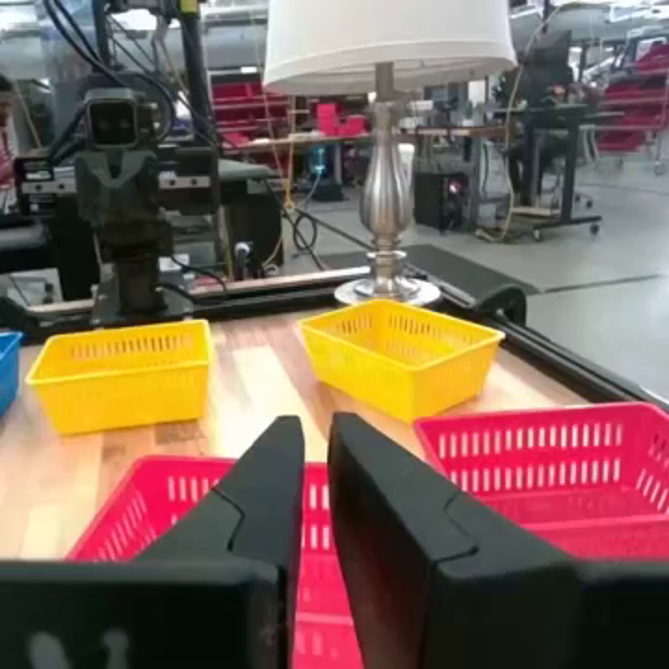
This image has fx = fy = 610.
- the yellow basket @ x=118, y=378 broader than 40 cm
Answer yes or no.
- no
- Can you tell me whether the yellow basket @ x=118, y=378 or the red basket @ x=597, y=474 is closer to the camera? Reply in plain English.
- In the comparison between the yellow basket @ x=118, y=378 and the red basket @ x=597, y=474, the closer to the camera is the red basket.
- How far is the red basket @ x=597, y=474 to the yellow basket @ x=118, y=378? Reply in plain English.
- The yellow basket @ x=118, y=378 lies at a distance from the red basket @ x=597, y=474 of about 0.355 m.
